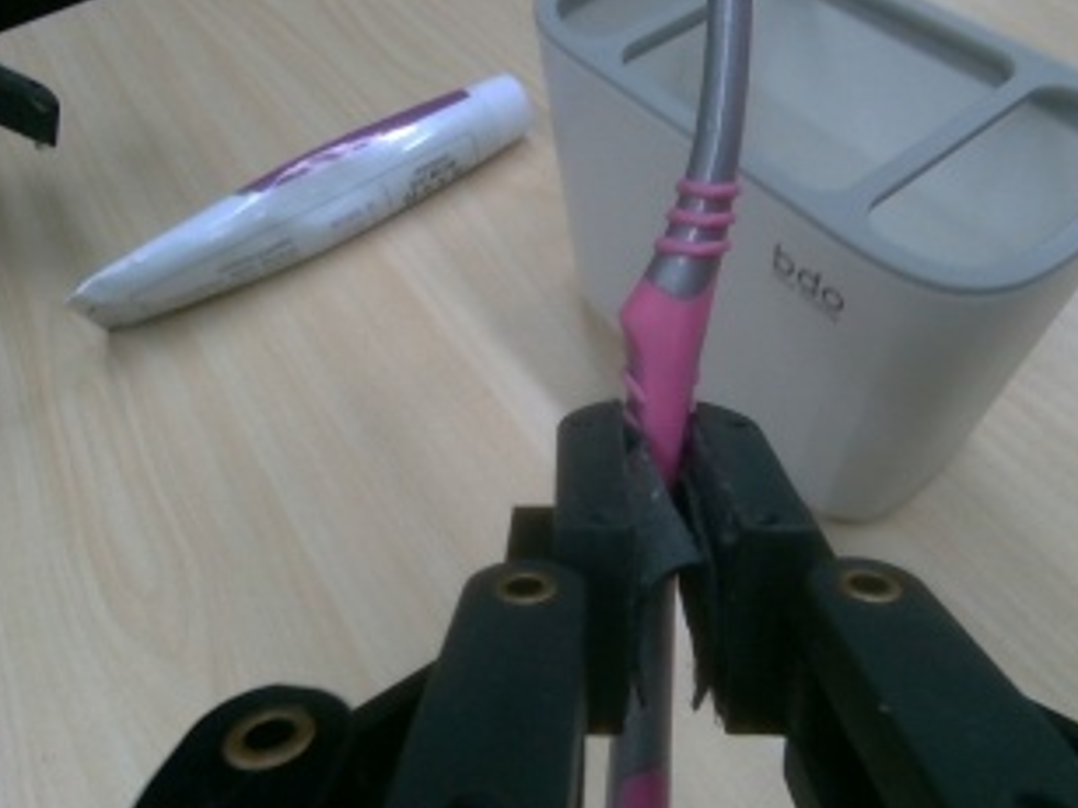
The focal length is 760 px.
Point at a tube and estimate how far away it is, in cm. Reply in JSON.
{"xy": [362, 176], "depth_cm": 30.8}
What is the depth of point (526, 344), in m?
0.284
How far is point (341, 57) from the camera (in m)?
0.395
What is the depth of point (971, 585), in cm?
22.2
